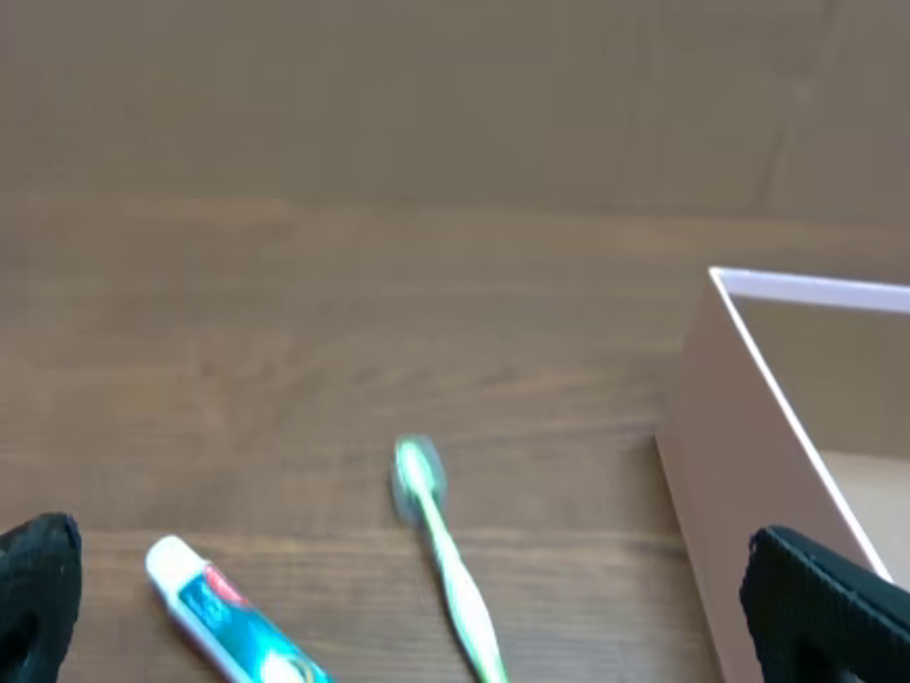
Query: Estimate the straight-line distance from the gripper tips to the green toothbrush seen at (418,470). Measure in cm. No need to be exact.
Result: 22 cm.
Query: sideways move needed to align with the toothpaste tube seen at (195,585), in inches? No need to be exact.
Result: Left 3 in.
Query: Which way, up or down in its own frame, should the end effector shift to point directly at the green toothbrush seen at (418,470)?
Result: Down.
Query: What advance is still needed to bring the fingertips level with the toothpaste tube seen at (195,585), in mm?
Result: 108 mm.
